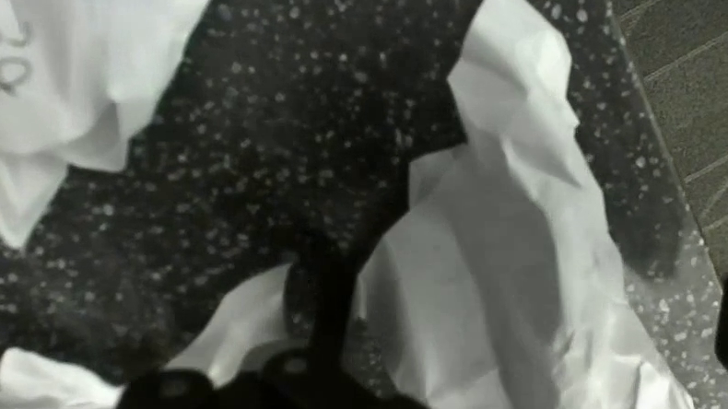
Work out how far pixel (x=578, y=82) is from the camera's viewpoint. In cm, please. 15 cm.
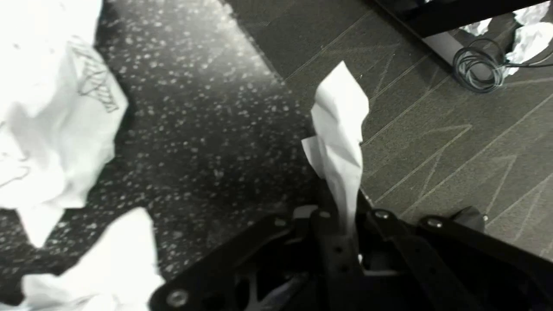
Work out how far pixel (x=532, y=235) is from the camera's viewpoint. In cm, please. 128 cm.
